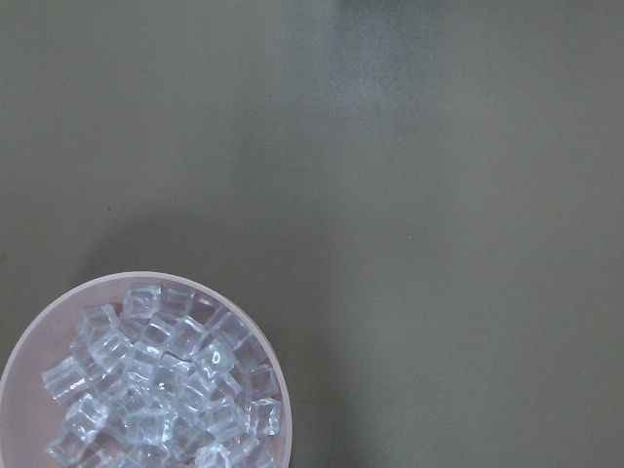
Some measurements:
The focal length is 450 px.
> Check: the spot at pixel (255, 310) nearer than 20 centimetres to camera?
No
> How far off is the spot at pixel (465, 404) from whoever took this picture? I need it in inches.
14.6 inches
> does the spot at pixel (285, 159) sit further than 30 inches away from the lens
No
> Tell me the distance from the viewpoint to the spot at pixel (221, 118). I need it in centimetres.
39.9 centimetres
